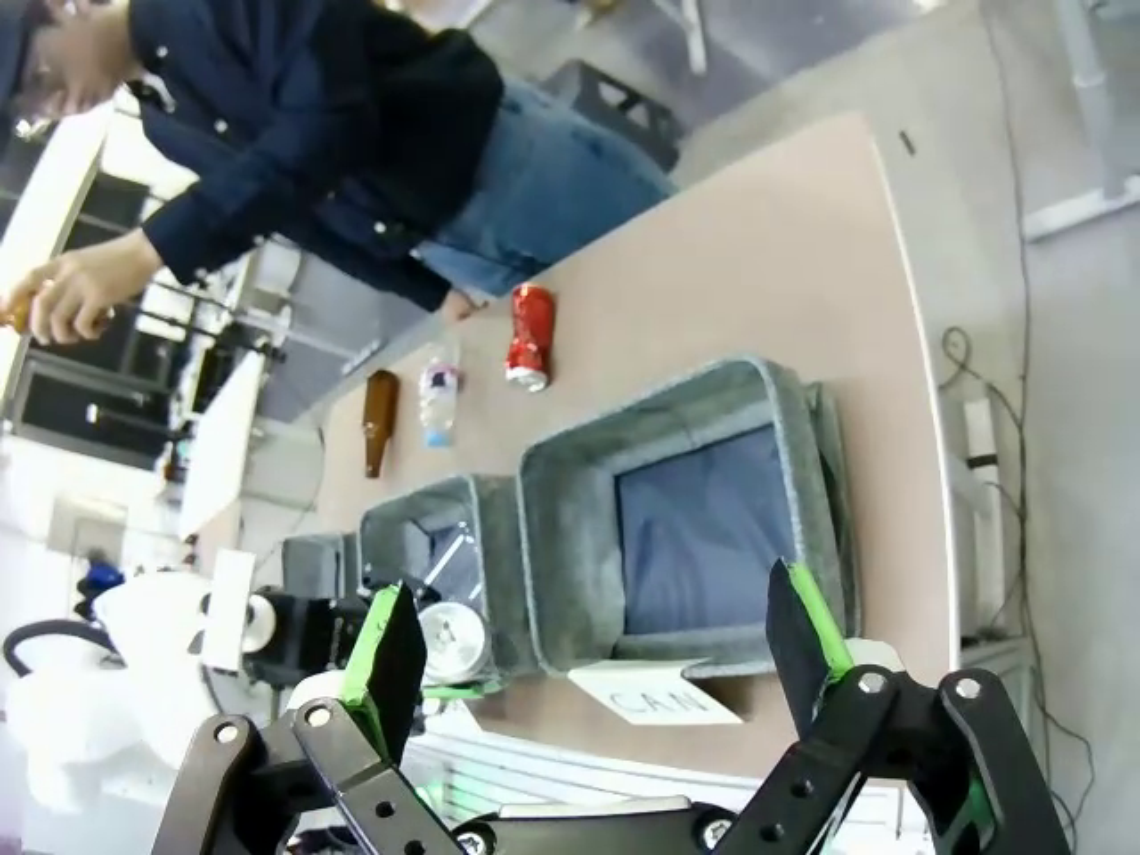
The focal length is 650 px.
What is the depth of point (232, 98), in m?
0.63
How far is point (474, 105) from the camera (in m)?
0.77
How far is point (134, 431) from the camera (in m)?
4.97
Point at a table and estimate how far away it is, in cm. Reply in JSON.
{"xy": [766, 285], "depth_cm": 58.4}
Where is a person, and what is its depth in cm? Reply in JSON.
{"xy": [321, 125], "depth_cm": 62.3}
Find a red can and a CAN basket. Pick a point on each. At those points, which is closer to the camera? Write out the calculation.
Red can: at (528, 335), depth ~ 78.9 cm
CAN basket: at (570, 535), depth ~ 64.0 cm
Compare the depths: 64.0 < 78.9
Closer to the camera: CAN basket
